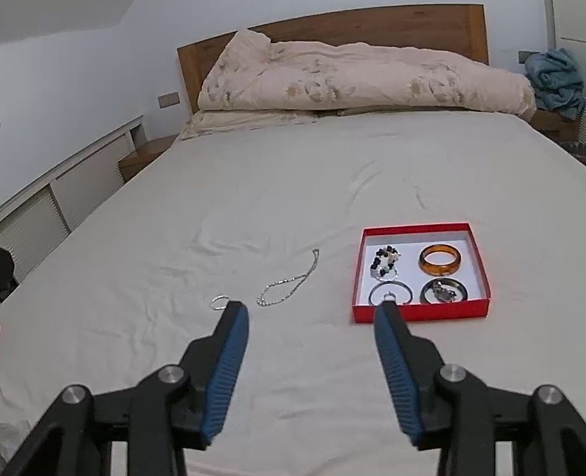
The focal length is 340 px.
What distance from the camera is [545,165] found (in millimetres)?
776

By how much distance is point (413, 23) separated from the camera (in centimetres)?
149.3

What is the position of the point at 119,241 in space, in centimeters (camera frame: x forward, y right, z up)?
(86.6, -48.5, -1.6)

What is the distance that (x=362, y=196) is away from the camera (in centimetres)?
81.2

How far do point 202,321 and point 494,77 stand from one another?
58.44 inches

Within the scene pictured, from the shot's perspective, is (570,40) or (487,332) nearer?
(487,332)

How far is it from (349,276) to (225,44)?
1762 mm

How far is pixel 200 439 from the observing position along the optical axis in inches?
2.81

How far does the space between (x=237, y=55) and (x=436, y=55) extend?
40.90 inches

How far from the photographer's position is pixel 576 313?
14.79 inches

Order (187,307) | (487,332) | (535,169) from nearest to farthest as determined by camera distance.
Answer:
(487,332), (187,307), (535,169)

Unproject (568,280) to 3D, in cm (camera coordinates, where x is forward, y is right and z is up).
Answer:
(43.3, 46.0, -8.0)

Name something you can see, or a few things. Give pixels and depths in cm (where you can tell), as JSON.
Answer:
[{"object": "beaded bracelet", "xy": [385, 262]}, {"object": "thin silver ring bracelet", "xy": [390, 294]}, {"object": "silver chain", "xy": [290, 282]}, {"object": "small silver ring", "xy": [221, 301]}, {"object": "red tray", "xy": [422, 311], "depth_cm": 44.9}, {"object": "amber bangle", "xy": [440, 261]}]

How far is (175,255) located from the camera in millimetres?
747

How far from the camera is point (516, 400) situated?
0.229ft

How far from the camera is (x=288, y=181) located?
38.04 inches

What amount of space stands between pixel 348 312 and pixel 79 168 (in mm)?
1802

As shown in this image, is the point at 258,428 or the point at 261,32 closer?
the point at 258,428
